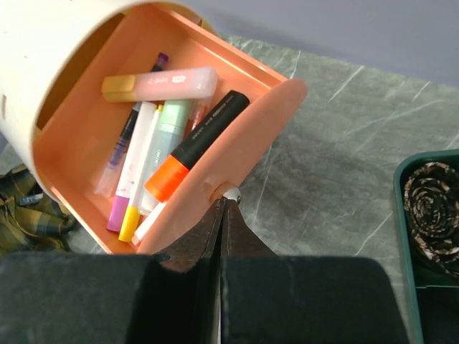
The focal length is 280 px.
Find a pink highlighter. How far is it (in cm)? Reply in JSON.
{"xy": [193, 82], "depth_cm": 21.6}
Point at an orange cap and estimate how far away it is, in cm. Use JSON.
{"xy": [168, 177], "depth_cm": 21.4}
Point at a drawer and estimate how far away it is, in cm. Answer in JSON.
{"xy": [75, 142], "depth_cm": 25.1}
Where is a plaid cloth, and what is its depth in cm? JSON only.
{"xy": [32, 227], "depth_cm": 46.1}
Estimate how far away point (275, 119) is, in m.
0.199
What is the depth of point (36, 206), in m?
0.493
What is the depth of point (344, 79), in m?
0.384
